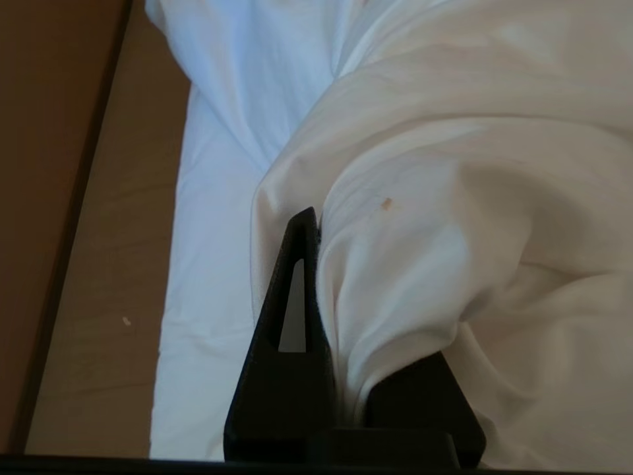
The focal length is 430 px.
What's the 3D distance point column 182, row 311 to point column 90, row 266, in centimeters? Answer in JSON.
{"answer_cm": 95.1}
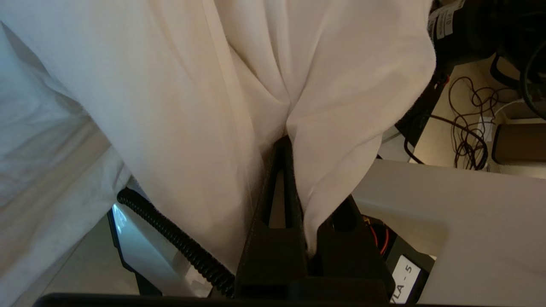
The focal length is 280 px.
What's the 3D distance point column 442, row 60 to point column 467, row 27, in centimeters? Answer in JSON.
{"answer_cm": 5.7}
